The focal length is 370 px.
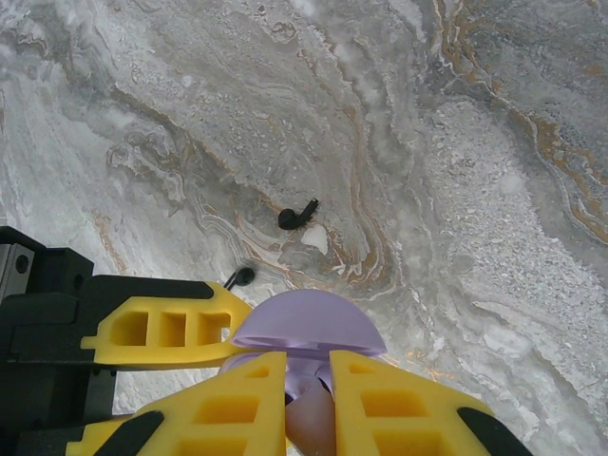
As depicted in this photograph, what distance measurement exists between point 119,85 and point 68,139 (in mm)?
81

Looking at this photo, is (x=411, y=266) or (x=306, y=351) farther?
(x=411, y=266)

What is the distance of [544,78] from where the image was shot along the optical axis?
214 millimetres

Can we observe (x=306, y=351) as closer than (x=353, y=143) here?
Yes

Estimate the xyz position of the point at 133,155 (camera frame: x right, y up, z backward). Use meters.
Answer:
(-0.157, 0.066, -0.336)

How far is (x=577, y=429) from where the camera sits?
0.199 metres

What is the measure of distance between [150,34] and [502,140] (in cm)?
30.9

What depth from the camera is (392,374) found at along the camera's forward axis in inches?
2.97

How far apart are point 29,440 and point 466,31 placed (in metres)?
0.285

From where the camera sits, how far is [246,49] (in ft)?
0.967

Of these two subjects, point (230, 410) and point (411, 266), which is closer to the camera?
point (230, 410)

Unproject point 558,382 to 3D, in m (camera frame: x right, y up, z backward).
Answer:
(0.140, -0.086, -0.204)

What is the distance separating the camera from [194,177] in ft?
1.011

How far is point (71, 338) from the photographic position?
4.18 inches

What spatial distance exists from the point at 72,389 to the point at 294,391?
0.291 feet

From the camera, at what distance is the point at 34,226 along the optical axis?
0.385 m

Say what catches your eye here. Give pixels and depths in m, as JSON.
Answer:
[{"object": "lilac earbud", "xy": [310, 424], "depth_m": 0.083}]

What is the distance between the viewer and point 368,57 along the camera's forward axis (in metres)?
0.256
